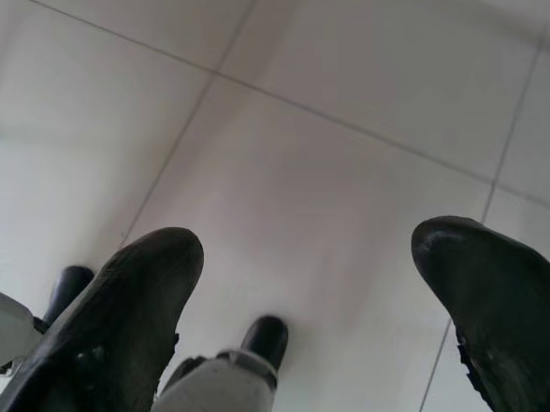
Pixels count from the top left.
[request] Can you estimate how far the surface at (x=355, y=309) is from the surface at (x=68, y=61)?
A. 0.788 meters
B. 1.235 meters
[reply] A. 0.788 meters
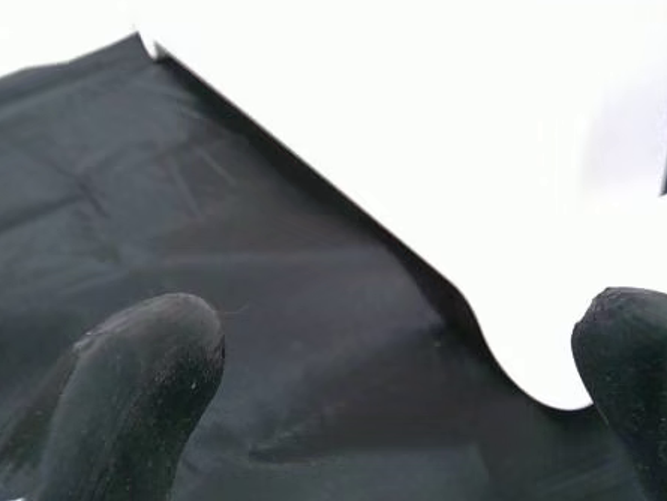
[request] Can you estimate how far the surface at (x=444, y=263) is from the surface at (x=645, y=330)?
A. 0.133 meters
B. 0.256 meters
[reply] A. 0.133 meters
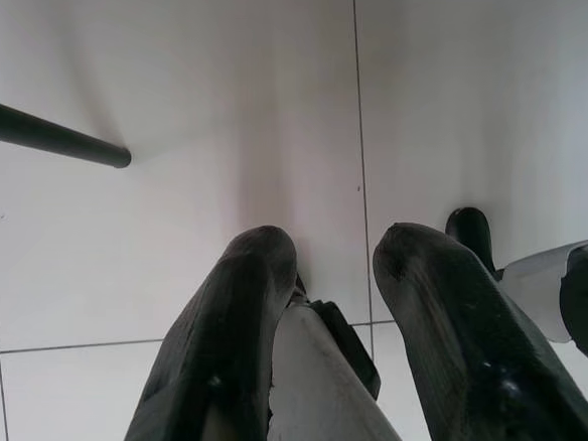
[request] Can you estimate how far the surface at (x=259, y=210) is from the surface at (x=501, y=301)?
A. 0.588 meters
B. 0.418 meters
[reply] A. 0.588 meters
